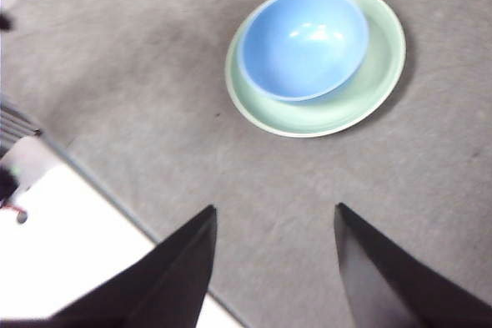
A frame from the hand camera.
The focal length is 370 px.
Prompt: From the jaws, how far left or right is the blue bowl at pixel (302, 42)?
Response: Probably 34 millimetres to the right.

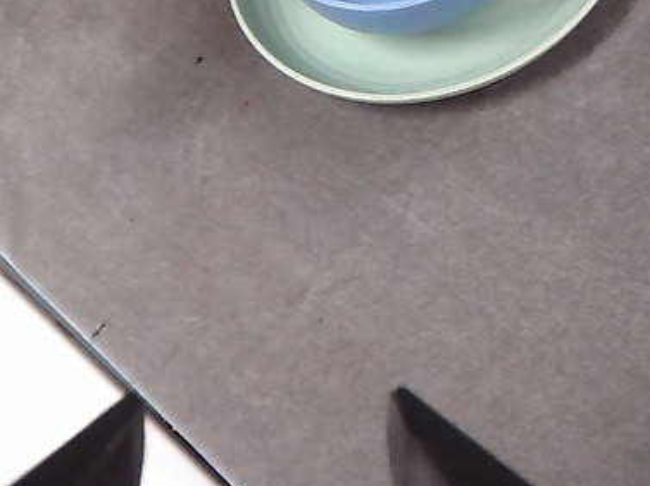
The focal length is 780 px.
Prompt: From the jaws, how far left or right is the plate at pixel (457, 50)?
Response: Probably 96 millimetres to the right.

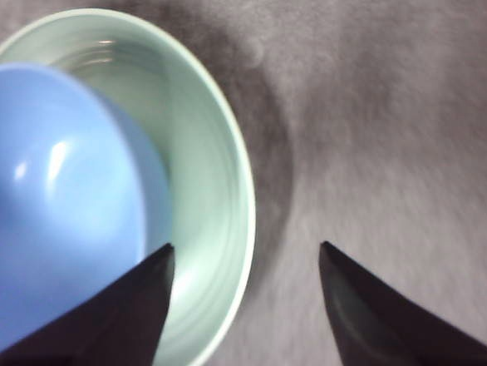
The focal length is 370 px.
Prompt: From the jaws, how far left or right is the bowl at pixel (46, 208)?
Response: Probably 125 millimetres to the left.

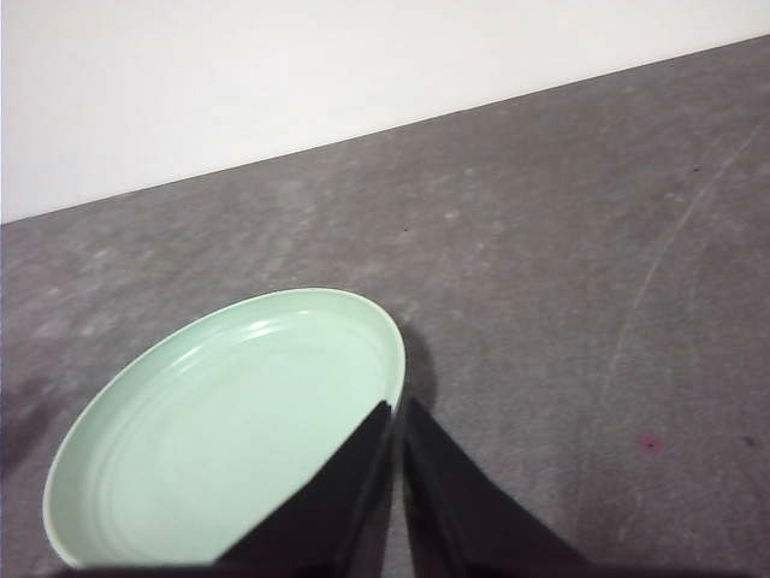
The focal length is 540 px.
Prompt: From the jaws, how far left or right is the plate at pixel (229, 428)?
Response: Probably 96 millimetres to the left.

